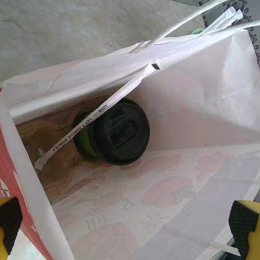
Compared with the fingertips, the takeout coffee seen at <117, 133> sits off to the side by 1.0 centimetres left.
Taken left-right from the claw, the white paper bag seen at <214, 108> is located 9.9 centimetres right.
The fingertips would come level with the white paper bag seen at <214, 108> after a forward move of 15.6 centimetres.
